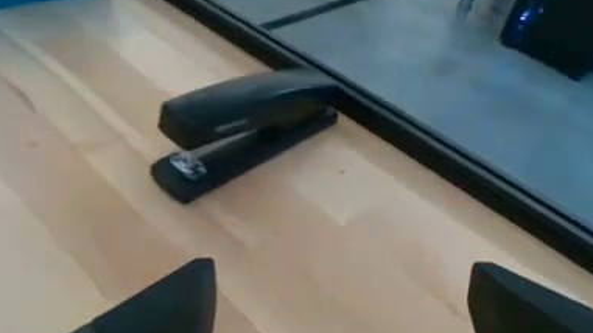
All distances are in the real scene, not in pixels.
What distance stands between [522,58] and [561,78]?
0.720 ft

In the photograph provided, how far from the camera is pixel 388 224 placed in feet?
1.10

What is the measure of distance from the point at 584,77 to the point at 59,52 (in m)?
2.75

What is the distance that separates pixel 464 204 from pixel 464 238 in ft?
0.11

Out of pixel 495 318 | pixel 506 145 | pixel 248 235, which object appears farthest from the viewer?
pixel 506 145

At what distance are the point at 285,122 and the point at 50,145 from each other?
0.534 feet

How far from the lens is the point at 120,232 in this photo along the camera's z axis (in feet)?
0.97

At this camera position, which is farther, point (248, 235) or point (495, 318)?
point (248, 235)

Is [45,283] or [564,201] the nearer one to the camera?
[45,283]

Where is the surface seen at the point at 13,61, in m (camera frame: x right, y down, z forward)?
(-0.231, -0.085, 0.413)

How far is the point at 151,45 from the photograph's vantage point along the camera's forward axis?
18.33 inches

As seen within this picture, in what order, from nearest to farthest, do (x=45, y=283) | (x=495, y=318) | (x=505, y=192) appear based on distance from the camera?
1. (x=495, y=318)
2. (x=45, y=283)
3. (x=505, y=192)

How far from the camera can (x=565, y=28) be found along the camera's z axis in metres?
2.56

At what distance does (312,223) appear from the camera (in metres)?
0.33

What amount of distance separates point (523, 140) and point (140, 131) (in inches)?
77.31

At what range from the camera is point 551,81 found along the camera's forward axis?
2.49 meters

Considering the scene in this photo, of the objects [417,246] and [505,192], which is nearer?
[417,246]

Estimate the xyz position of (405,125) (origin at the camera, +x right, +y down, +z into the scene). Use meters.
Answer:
(0.085, -0.031, 0.396)

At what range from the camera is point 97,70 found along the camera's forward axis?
420mm

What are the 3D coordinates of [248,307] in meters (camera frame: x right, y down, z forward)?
(-0.026, 0.077, 0.269)

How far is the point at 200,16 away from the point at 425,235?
0.32 meters

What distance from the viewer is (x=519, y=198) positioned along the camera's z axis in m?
0.35

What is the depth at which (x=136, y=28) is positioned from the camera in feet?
1.60
